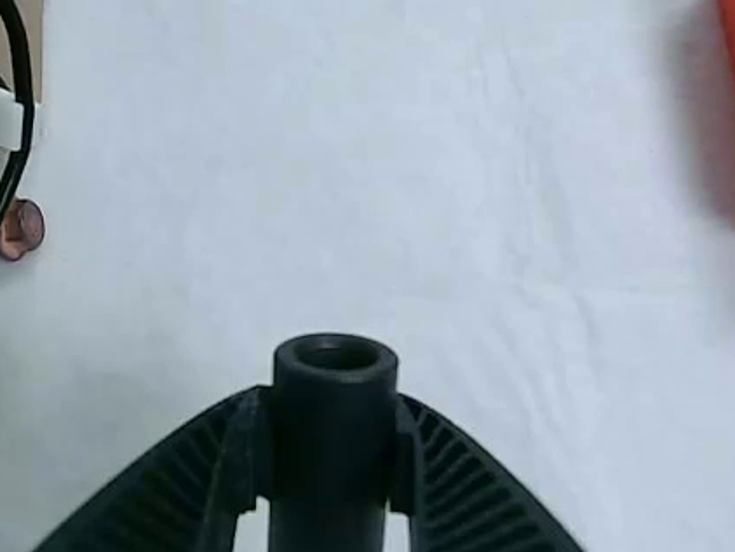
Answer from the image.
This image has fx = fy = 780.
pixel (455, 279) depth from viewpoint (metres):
0.236
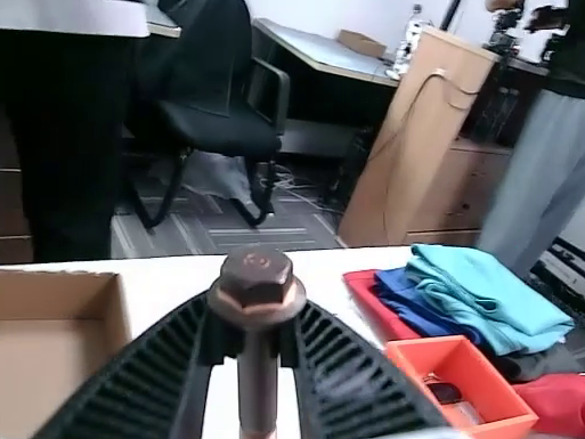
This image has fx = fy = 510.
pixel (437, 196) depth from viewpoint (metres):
1.938
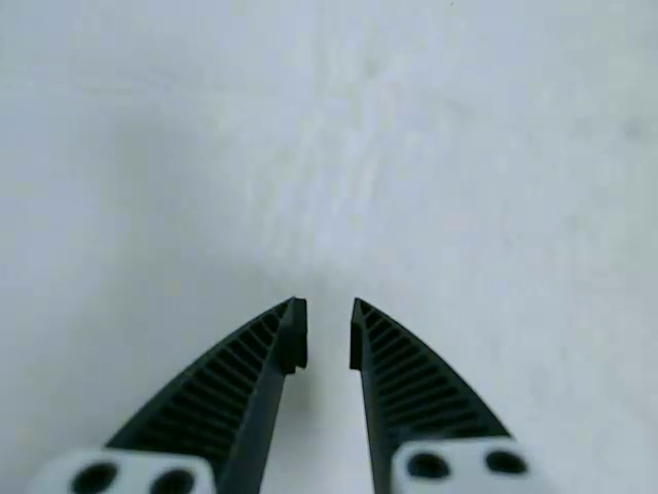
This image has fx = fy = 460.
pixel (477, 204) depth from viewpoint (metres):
0.153
